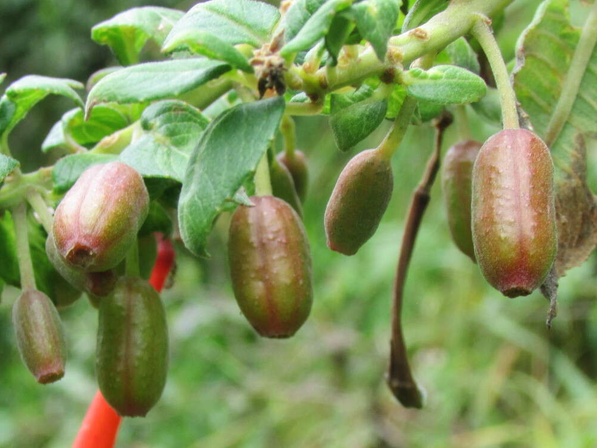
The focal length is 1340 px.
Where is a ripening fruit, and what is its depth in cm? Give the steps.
Location: (513, 212)
Opposite edges: (512, 128), (516, 297)
Size in pixels = sqrt((516 - 512)**2 + (297 - 128)**2) = 169 px
Real size ~ 2.0 cm
Distance from the camera = focal length * real size / size in pixels = 1340 * 2.0 / 169 = 15.9 cm
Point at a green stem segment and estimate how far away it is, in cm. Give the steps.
Location: (498, 72)
Opposite edges: (480, 14), (516, 127)
Size in pixels = sqrt((516 - 480)**2 + (127 - 14)**2) = 119 px
Real size ~ 1.4 cm
Distance from the camera = focal length * real size / size in pixels = 1340 * 1.4 / 119 = 15.8 cm
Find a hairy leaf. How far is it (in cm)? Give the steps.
Location: (224, 165)
Opposite edges: (181, 237), (265, 98)
Size in pixels = sqrt((265 - 181)**2 + (237 - 98)**2) = 162 px
Real size ~ 1.9 cm
Distance from the camera = focal length * real size / size in pixels = 1340 * 1.9 / 162 = 15.7 cm
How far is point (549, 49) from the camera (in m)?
0.193
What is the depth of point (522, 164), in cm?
15.7
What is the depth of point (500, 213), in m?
0.156
